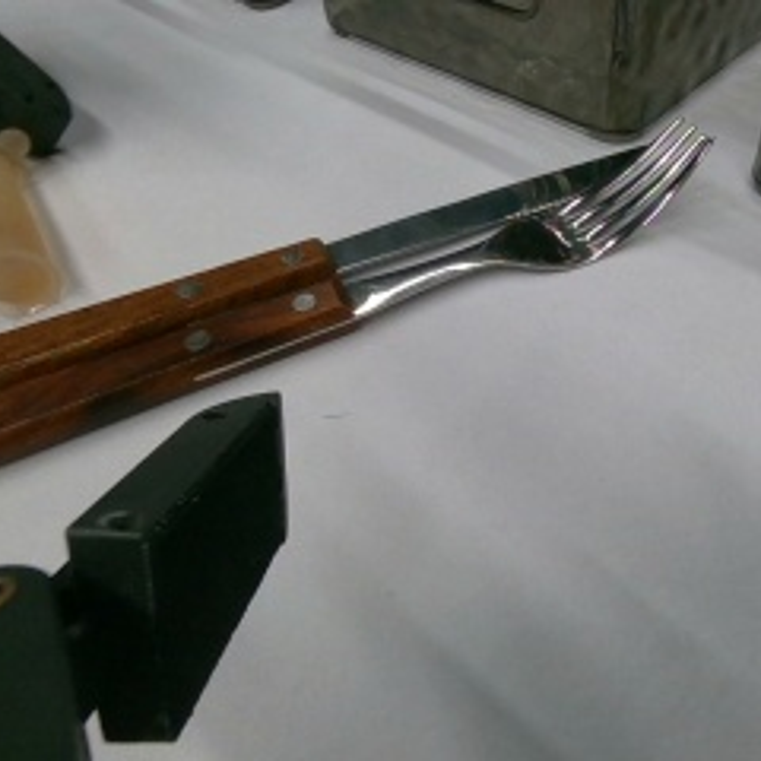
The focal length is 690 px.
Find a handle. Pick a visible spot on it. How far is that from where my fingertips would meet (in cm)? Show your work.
Where the fingertips would meet: pixel (522, 434), depth ≈ 11.2 cm
Handle: pixel (36, 413), depth ≈ 15.2 cm
Forward = object depth - fingertip depth = 15.2 - 11.2 = 4.0 cm
Right of the fingertips ≈ -10.5 cm
Down from the fingertips ≈ -0.1 cm
Straight-line distance = sqrt(forward^2 + right^2 + down^2) = sqrt(4.0^2 + (-10.5)^2 + (-0.1)^2) = 11.2 cm
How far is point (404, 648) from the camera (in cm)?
12.4
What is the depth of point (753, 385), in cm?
15.4
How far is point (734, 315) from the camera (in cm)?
16.8
